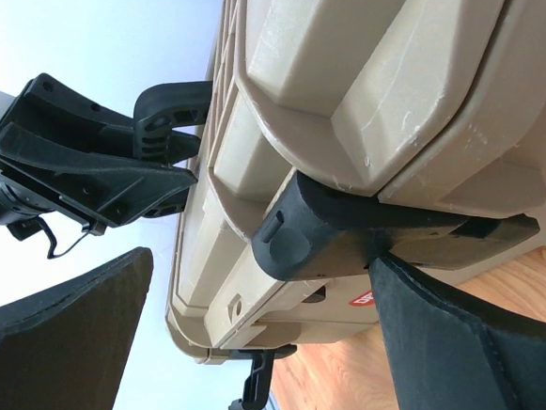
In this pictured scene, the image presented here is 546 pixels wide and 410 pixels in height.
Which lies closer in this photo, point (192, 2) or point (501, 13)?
point (501, 13)

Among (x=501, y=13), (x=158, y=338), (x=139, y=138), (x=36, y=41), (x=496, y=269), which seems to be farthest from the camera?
(x=158, y=338)

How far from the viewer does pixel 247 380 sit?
0.338 metres

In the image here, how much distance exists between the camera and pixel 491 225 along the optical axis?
5.44 inches

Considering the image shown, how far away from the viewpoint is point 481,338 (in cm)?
6.9

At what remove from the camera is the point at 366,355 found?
404 mm

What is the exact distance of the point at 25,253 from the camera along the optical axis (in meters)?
0.635

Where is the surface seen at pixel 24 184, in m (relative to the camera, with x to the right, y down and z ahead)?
(-0.172, -0.014, 0.251)

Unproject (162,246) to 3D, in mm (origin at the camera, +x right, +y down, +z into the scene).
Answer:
(-211, 80, 695)

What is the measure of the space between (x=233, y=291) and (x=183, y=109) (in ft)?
0.393

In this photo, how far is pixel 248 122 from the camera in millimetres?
128

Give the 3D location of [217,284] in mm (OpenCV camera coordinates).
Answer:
(-38, 55, 251)

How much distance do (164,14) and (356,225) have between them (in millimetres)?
673

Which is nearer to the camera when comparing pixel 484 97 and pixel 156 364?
pixel 484 97

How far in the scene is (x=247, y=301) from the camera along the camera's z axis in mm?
215

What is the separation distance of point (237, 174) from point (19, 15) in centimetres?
66.1

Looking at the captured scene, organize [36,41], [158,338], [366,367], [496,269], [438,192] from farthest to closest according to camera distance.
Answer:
1. [158,338]
2. [36,41]
3. [366,367]
4. [496,269]
5. [438,192]

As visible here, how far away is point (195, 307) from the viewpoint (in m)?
0.294

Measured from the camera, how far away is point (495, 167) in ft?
0.447

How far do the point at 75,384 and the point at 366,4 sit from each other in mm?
123

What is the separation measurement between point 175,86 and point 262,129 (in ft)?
0.468

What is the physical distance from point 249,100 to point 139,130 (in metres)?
0.146

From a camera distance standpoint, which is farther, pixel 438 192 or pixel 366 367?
pixel 366 367
